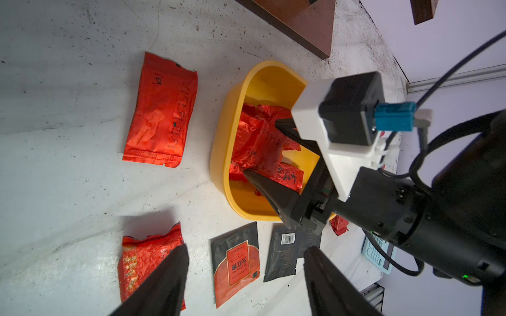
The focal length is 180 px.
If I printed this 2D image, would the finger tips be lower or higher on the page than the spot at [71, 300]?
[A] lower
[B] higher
[B]
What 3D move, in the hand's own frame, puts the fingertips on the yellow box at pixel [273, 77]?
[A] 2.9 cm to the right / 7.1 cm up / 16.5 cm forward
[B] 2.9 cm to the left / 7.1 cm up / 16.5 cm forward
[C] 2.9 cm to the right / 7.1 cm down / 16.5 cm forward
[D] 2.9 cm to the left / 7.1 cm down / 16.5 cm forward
[A]
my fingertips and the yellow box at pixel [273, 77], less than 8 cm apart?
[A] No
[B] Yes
[A]
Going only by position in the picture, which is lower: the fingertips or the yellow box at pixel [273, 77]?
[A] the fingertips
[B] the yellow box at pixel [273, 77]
[A]
